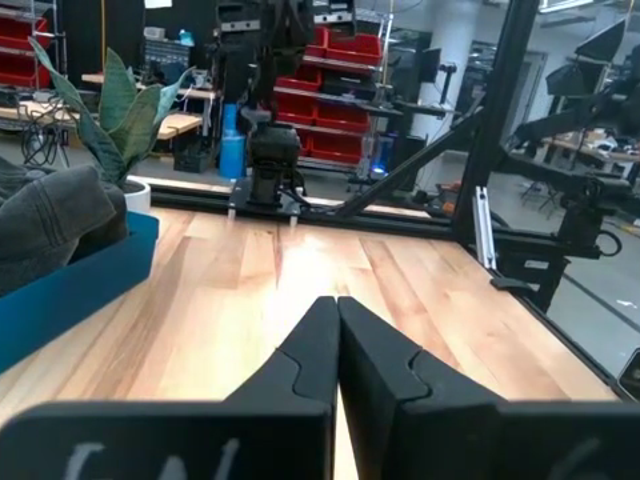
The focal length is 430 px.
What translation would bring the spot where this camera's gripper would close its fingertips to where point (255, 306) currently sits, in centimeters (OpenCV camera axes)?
(-7.7, 5.3, 36.9)

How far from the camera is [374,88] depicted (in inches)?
173.10

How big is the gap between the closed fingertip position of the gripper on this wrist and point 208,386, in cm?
27.3

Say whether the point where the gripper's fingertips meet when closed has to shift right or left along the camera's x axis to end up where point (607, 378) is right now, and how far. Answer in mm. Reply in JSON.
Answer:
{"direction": "right", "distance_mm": 288}

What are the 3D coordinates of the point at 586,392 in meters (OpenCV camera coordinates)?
(0.258, 0.148, 0.427)

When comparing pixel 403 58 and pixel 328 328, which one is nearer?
pixel 328 328

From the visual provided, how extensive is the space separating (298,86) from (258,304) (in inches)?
167.84

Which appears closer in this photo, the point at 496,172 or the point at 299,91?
the point at 496,172

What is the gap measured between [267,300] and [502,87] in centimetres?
54.0

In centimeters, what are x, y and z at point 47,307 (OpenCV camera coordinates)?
(-22.6, 5.6, 34.4)

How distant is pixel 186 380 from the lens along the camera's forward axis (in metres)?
0.345

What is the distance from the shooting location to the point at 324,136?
4426mm

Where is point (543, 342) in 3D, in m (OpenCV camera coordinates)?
(0.259, 0.119, 0.512)

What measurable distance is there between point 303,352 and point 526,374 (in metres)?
0.439

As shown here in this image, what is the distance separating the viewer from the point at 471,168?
779 mm

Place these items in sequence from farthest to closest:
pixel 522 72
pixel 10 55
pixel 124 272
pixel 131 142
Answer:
pixel 10 55 → pixel 522 72 → pixel 131 142 → pixel 124 272

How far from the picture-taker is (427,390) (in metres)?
0.062

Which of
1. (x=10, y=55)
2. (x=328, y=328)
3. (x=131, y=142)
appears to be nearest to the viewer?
(x=328, y=328)

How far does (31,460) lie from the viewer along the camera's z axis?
3.4cm

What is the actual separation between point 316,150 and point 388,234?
12.439 feet

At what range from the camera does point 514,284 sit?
64.1 cm

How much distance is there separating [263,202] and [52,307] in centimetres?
43.6

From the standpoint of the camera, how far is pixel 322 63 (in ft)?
14.296

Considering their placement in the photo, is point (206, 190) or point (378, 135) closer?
point (206, 190)

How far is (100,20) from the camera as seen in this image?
14.343 feet

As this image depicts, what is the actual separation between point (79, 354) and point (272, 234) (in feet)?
1.260

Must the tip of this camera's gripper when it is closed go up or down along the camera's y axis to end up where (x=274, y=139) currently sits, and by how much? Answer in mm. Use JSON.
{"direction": "up", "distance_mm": 186}
